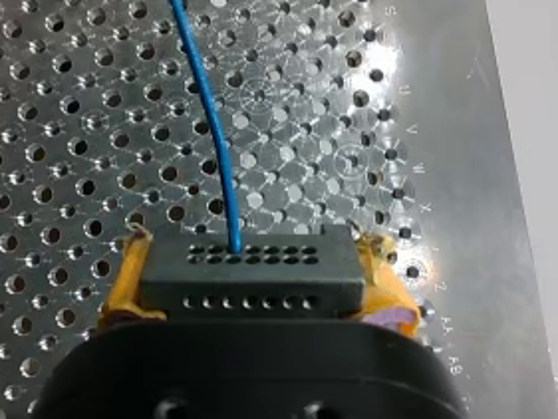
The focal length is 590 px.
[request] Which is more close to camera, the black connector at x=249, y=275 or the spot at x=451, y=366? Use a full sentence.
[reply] Weighing the black connector at x=249, y=275 against the spot at x=451, y=366 for camera distance, the nearer is the black connector at x=249, y=275.
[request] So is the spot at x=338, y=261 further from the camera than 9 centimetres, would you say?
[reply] Yes.
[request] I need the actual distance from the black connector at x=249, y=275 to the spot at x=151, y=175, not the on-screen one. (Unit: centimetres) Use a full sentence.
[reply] The Euclidean distance from the black connector at x=249, y=275 to the spot at x=151, y=175 measures 18.7 centimetres.
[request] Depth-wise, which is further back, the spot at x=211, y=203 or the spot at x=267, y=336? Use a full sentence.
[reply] Between the spot at x=267, y=336 and the spot at x=211, y=203, the one that lies farther from the camera is the spot at x=211, y=203.
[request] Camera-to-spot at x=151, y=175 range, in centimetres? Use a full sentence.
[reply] The spot at x=151, y=175 lies at roughly 28.6 centimetres from the camera.
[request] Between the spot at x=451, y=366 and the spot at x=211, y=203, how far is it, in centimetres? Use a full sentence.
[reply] distance from the spot at x=211, y=203 to the spot at x=451, y=366 is roughly 14.4 centimetres
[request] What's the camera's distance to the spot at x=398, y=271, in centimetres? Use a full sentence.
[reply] Seen from the camera, the spot at x=398, y=271 lies at a depth of 29.9 centimetres.
